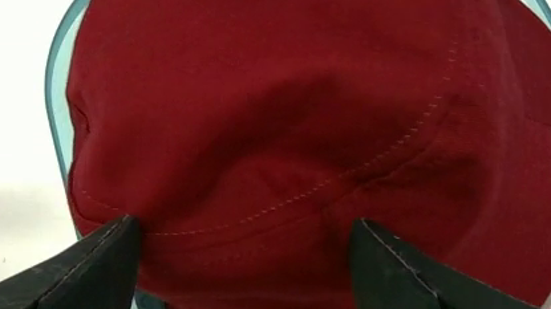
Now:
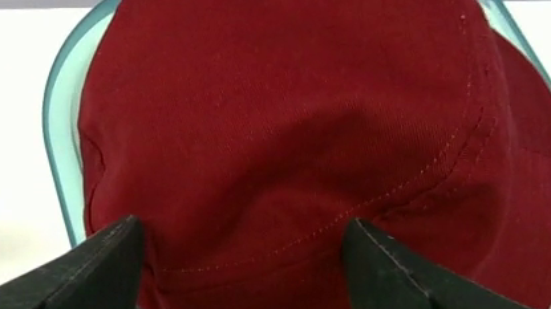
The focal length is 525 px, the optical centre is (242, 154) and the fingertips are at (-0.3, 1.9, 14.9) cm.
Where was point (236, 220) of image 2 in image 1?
[209, 185]
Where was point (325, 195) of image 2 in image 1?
[303, 164]
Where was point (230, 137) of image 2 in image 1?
[203, 104]
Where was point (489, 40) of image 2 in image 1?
[484, 3]
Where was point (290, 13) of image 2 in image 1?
out of view
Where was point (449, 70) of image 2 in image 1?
[433, 35]
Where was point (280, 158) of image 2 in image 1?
[253, 123]
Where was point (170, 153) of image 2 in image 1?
[145, 120]
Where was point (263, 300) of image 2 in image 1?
[237, 267]
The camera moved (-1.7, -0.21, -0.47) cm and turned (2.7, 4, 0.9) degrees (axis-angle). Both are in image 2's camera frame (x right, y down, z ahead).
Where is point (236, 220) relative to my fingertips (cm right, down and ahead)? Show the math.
Same point in image 1: (209, 185)
Lens distortion: small
Corrected for the turn = (209, 185) rotated by (-2.7, -4, -0.9) degrees = (172, 211)
Shift in x = 172 - 236 = -64 px
Pixels from centre = 172 - 242 = -70 px
Depth = (focal length * move right - pixels from centre * move ahead) / shift = (525 * (-1.7) - (-70) * (-0.47)) / (-64) = (-892.5 - 32.9) / (-64) = -925.4 / (-64) = 14.5 cm
Right of the camera = (x - centre x) * depth / focal length = (236 - 242) * 14.5 / 525 = -0.2 cm
Down from the camera = (y - centre y) * depth / focal length = (220 - 154) * 14.5 / 525 = 1.8 cm
From the fingertips = (right, down, depth) - fingertips = (-0.2, 1.8, 14.5) - (-0.3, 1.9, 14.9) = (0.1, -0.1, -0.4) cm
Between the fingers? yes
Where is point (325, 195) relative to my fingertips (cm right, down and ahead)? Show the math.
Same point in image 1: (303, 164)
Lens distortion: small
Corrected for the turn = (303, 164) rotated by (-2.7, -4, -0.9) degrees = (267, 188)
Shift in x = 267 - 325 = -58 px
Pixels from centre = 267 - 242 = 25 px
Depth = (focal length * move right - pixels from centre * move ahead) / shift = (525 * (-1.7) - 25 * (-0.47)) / (-58) = (-892.5 - (-11.75)) / (-58) = -880.75 / (-58) = 15.2 cm
Right of the camera = (x - centre x) * depth / focal length = (325 - 242) * 15.2 / 525 = 2.4 cm
Down from the camera = (y - centre y) * depth / focal length = (195 - 154) * 15.2 / 525 = 1.2 cm
From the fingertips = (right, down, depth) - fingertips = (2.4, 1.2, 15.2) - (-0.3, 1.9, 14.9) = (2.7, -0.7, 0.3) cm
Between the fingers? maybe
